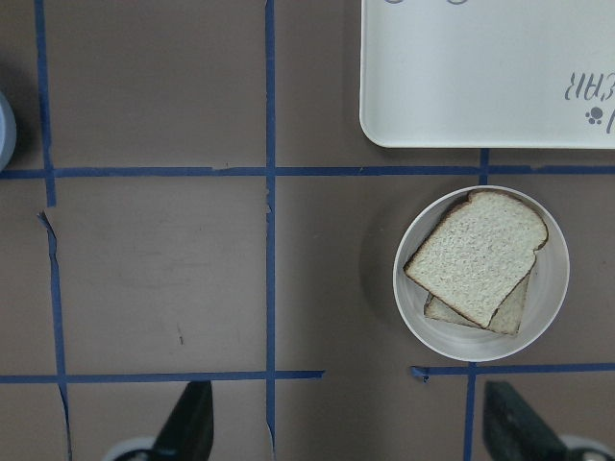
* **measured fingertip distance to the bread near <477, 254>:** 14.1 inches
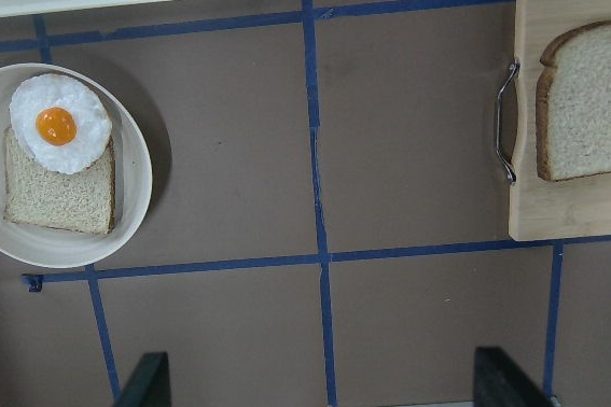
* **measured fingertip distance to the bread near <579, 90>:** 15.8 inches
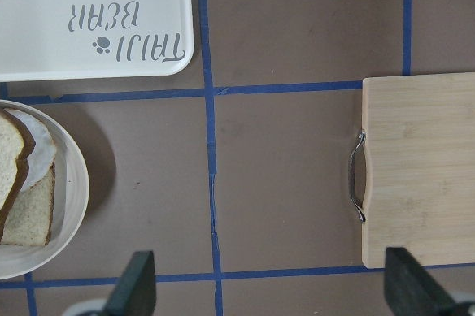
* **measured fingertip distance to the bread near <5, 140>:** 14.6 inches
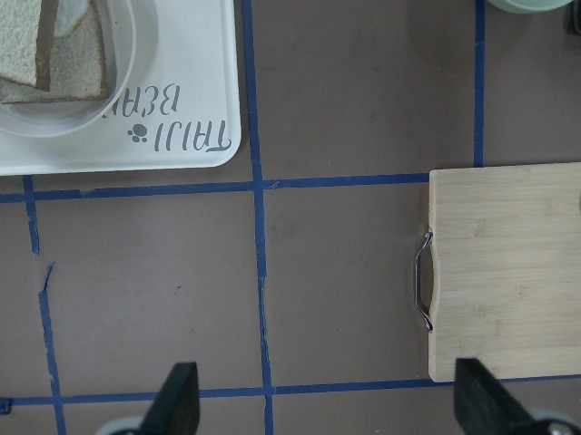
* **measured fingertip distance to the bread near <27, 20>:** 16.1 inches
